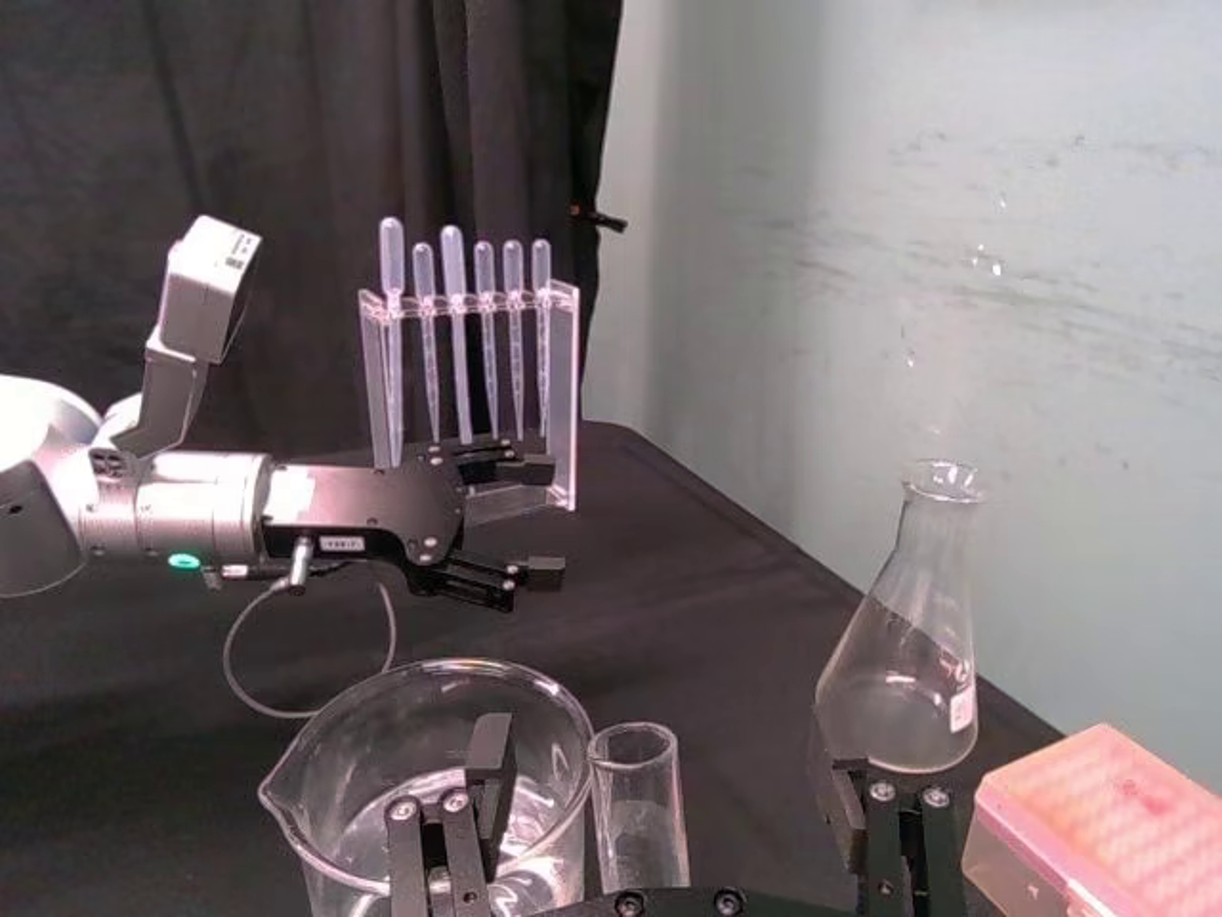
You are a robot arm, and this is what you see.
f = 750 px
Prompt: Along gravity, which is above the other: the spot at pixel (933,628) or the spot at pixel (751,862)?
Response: spot at pixel (933,628)

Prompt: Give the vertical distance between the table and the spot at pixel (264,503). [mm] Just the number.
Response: 129

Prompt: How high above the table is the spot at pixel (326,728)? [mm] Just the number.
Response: 115

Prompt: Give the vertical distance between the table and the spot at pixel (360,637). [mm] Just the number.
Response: 0

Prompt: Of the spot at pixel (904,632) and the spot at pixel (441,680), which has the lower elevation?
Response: spot at pixel (904,632)

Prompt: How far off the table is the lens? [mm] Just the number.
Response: 295

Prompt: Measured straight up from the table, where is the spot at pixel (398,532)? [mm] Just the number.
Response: 116

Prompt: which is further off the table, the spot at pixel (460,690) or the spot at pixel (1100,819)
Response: spot at pixel (460,690)

